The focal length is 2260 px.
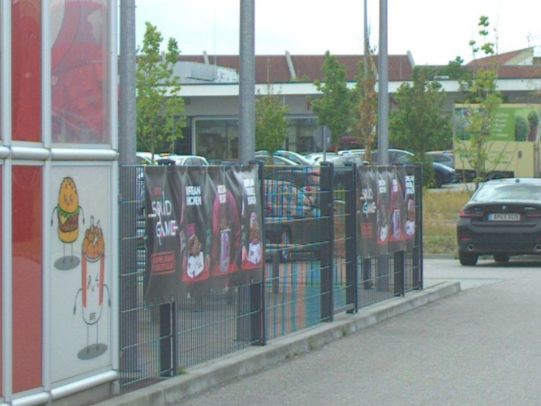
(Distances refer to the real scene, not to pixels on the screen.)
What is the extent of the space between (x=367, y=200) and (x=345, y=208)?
109cm

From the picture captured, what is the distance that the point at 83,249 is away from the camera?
11.6 m

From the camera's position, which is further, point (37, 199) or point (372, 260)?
point (372, 260)

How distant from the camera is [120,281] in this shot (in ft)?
40.3

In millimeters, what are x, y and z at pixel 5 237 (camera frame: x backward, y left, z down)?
(-10448, 1222, 156)

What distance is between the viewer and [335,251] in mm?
17892

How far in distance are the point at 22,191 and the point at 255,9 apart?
18.9 feet

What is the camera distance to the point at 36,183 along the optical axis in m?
10.9

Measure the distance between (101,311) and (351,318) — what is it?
6.82 m

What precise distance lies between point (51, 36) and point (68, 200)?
2.76 ft

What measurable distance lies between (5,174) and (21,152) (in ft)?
0.78

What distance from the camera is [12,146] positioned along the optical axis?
10504mm

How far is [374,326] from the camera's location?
18.6 metres

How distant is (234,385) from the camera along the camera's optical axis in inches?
550

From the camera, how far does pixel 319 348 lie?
16388 millimetres

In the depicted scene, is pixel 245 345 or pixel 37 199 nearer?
pixel 37 199

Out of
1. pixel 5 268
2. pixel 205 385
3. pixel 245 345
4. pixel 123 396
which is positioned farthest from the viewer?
pixel 245 345

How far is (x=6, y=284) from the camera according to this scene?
10544mm

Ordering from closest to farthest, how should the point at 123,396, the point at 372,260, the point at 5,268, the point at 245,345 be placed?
the point at 5,268 → the point at 123,396 → the point at 245,345 → the point at 372,260

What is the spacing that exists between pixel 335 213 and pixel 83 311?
636 cm

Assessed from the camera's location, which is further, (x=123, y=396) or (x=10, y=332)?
(x=123, y=396)

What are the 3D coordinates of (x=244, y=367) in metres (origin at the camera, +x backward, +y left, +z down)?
(-14.29, 0.16, 1.03)

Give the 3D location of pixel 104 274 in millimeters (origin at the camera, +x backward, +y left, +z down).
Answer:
(-12014, 880, 374)
